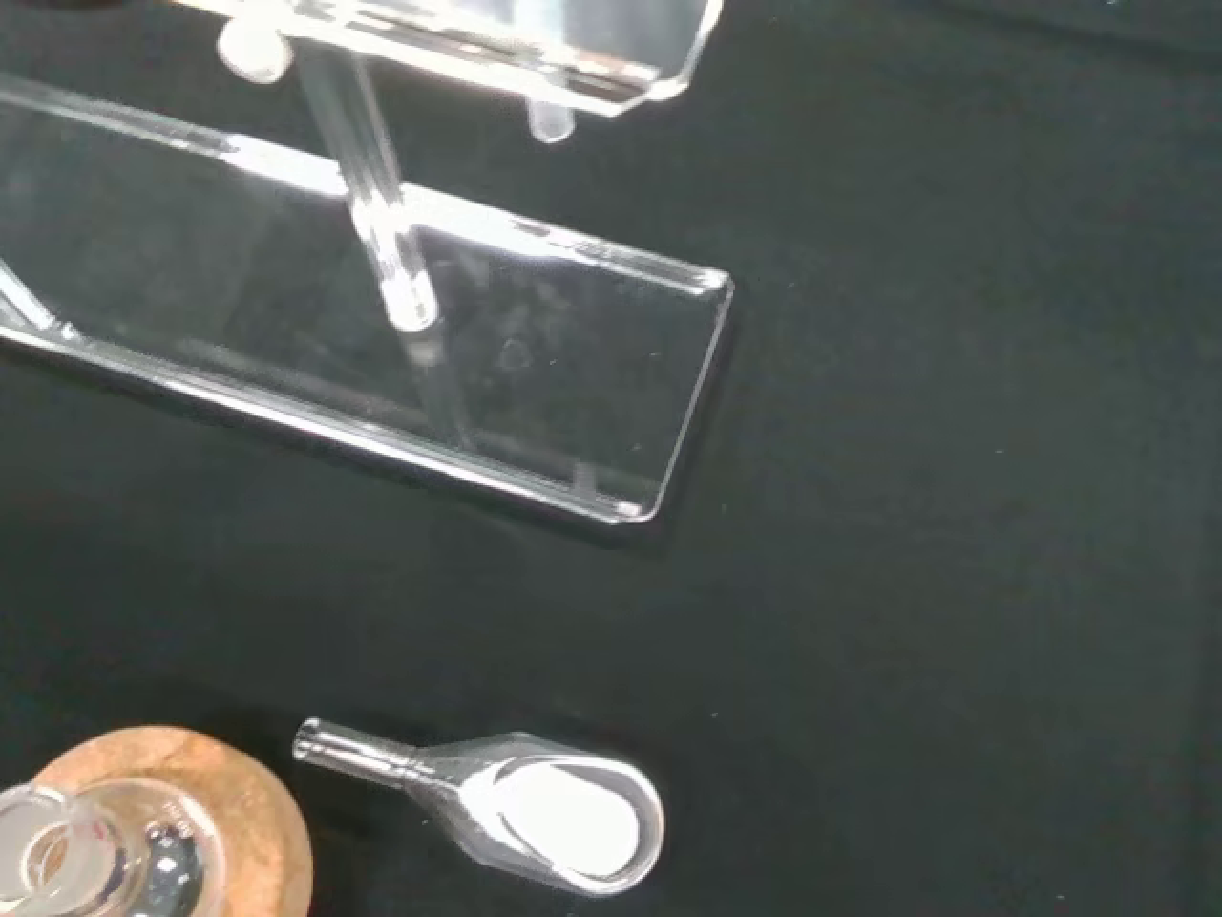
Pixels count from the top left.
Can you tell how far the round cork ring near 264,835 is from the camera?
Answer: about 29.9cm
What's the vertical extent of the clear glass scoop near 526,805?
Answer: about 2.2cm
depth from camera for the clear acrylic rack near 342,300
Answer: about 39.8cm
